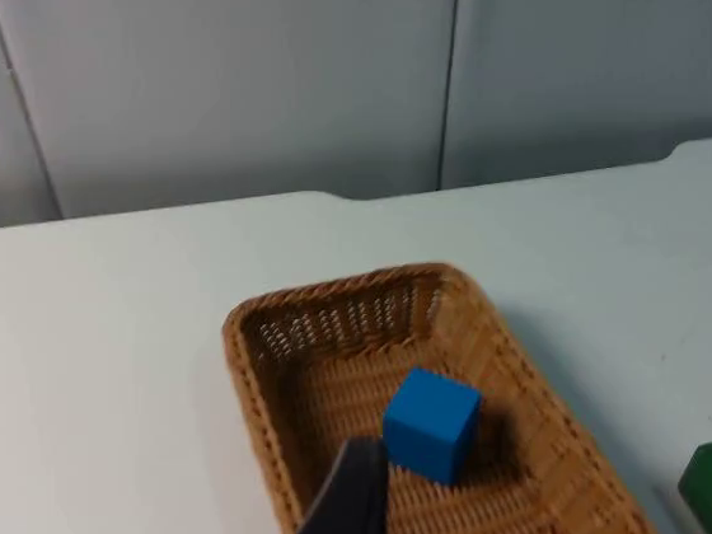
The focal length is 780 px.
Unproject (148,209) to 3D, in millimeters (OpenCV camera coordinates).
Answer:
(-219, -61, 830)

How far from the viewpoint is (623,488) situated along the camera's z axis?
0.461 meters

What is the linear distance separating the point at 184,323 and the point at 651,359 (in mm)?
385

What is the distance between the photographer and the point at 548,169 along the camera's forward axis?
90.5cm

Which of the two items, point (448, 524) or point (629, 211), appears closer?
point (448, 524)

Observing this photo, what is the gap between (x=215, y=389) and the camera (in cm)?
60.3

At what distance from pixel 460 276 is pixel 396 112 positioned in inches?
10.56

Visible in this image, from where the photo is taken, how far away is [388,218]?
2.532 ft

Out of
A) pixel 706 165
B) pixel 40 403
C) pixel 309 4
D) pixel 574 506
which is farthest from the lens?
pixel 706 165

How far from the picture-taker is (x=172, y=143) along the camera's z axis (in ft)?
2.572

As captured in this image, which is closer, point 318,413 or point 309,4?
point 318,413

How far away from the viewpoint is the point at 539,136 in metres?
0.871

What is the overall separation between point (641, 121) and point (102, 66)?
581mm

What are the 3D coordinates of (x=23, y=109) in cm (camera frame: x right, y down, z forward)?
(-30.4, -14.4, 73.0)

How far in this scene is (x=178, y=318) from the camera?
661 mm

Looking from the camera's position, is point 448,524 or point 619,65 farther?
point 619,65

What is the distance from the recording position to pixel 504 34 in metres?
0.775

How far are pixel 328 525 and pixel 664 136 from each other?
0.921 metres

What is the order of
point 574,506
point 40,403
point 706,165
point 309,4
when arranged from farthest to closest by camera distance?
point 706,165 → point 309,4 → point 40,403 → point 574,506

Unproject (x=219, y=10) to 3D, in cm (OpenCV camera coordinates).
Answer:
(-12.2, -22.8, 70.3)

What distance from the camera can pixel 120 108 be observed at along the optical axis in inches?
29.47

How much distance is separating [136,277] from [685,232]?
52.2 centimetres

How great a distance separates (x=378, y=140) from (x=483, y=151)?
125 millimetres
